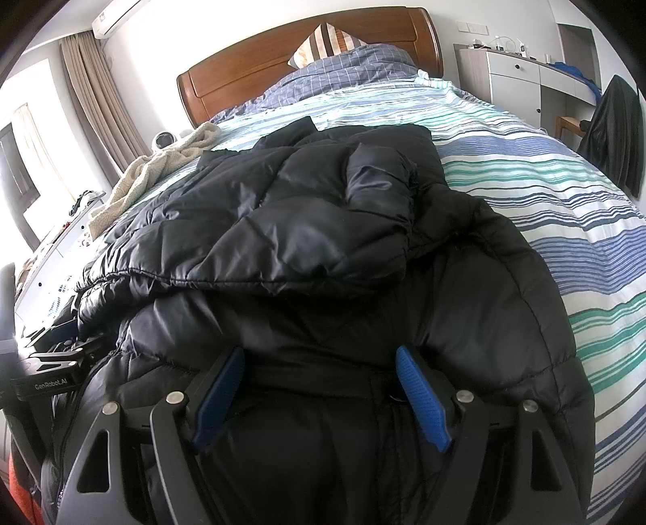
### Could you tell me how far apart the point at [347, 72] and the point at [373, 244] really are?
I'd say 1.291 metres.

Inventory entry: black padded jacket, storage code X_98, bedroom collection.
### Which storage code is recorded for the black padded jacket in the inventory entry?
The recorded storage code is X_98.

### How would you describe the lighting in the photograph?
The room is brightly lit, with strong daylight entering from the left side.

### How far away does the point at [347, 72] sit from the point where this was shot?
That's 0.901 metres.

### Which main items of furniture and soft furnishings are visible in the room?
Bed, desk, curtain, pillow, bedding

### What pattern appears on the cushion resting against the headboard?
Stripes

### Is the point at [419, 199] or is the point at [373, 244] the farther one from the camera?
My answer is the point at [419, 199].

